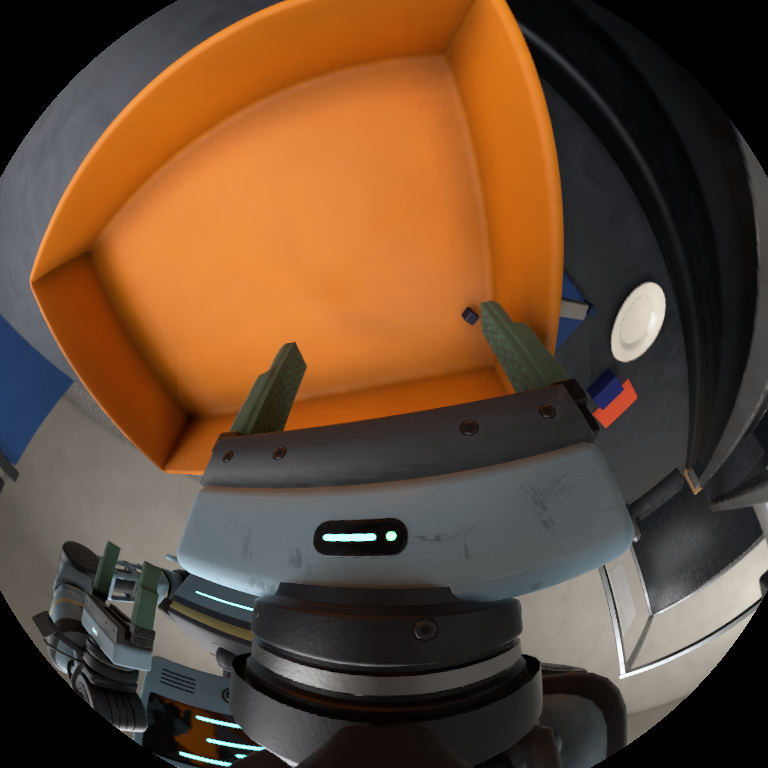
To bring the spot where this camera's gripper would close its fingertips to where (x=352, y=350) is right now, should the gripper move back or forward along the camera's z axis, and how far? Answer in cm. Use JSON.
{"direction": "forward", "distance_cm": 6.7}

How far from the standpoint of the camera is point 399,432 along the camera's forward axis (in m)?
0.064

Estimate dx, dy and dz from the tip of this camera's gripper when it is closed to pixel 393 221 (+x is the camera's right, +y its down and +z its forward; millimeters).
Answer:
(4, -79, 0)

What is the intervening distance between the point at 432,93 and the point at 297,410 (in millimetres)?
279

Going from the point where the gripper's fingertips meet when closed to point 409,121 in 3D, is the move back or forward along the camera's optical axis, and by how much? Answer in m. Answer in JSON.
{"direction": "back", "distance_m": 0.046}

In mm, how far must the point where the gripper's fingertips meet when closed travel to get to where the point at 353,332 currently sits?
63

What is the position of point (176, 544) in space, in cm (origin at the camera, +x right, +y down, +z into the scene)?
(-195.7, 151.3, 159.4)

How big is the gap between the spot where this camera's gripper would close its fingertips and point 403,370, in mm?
83

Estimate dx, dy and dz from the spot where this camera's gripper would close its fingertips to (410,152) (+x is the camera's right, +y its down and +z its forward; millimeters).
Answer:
(15, -116, -31)

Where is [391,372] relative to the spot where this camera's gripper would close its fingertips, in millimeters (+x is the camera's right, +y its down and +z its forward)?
(5, 18, 82)

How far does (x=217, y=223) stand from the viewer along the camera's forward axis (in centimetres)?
14.2

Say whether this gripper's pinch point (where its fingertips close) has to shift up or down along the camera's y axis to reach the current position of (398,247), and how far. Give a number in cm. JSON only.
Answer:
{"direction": "up", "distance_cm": 6.4}

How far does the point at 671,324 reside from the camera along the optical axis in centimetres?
20.6

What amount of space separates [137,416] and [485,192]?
37.6cm

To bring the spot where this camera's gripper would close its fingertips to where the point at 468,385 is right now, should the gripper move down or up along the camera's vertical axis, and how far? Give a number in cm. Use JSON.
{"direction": "down", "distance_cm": 3.0}

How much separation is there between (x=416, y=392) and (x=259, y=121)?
244mm

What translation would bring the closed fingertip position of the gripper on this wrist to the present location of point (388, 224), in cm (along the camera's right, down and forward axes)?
(0.1, -7.7, 0.2)

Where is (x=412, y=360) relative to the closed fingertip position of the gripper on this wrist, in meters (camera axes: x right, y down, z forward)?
(0.022, 0.008, 0.073)

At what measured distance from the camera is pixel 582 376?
26.2cm

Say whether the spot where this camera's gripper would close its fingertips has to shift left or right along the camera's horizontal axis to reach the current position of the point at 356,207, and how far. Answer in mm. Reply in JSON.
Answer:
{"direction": "left", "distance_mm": 20}
